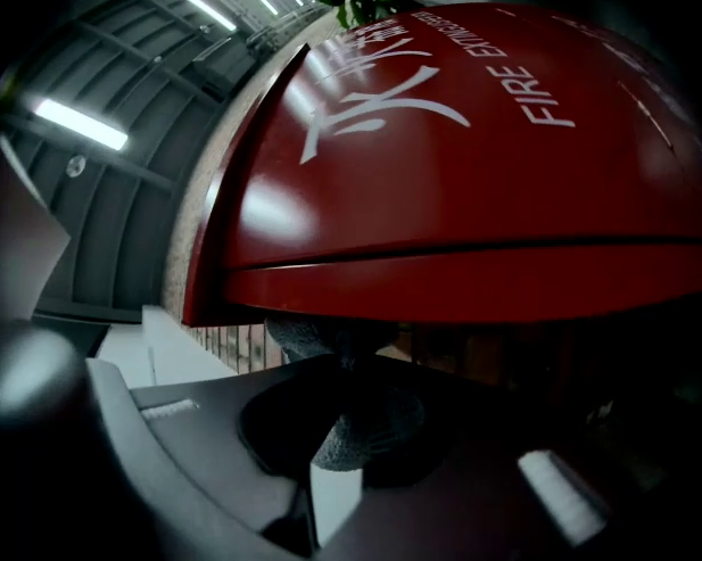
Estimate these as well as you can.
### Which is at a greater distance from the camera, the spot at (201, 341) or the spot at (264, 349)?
spot at (201, 341)

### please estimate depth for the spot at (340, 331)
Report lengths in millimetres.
101

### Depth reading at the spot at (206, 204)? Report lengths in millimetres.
90

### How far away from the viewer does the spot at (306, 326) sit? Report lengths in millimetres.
103

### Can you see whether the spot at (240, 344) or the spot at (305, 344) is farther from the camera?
spot at (240, 344)

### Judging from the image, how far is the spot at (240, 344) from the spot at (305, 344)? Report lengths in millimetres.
351

